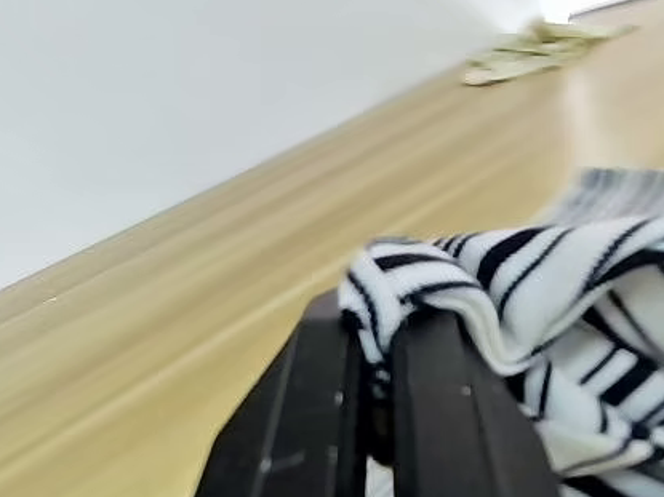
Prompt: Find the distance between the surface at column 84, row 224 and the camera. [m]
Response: 0.604 m

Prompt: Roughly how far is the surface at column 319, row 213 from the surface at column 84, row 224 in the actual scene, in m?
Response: 0.330 m

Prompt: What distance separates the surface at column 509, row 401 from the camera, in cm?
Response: 6.3 cm

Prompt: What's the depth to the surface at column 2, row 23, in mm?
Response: 526 mm

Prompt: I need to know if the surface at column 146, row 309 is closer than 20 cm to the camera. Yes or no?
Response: no

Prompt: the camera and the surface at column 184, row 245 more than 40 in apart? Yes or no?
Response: no

